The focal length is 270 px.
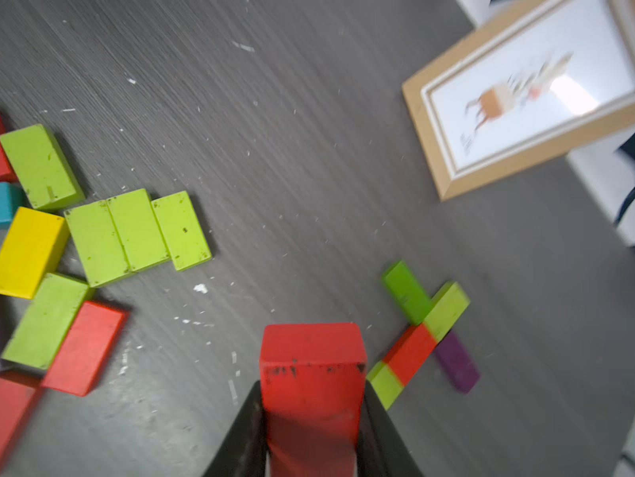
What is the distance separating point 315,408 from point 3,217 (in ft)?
0.871

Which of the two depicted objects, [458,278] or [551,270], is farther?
[551,270]

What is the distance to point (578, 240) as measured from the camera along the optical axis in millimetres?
373

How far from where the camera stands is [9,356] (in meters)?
0.184

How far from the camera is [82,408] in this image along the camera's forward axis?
0.200 m

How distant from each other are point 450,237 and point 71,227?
14.31 inches

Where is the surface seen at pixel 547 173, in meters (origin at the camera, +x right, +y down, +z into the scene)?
(0.325, -0.086, 0.377)

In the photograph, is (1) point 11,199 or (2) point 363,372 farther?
(1) point 11,199

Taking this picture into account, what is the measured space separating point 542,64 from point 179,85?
13.40 inches

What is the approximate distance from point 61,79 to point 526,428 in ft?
1.882

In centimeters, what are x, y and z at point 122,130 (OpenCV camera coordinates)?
(-17.5, -9.0, 24.0)

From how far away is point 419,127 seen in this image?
12.37 inches

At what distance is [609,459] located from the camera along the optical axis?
0.327 m

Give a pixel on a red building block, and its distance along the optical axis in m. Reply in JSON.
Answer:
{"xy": [310, 350], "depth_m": 0.075}

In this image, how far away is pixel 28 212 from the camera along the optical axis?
19.8 cm

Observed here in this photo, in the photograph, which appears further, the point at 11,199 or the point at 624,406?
the point at 624,406

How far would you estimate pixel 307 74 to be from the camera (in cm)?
30.1

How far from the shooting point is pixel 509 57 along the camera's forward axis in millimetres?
259
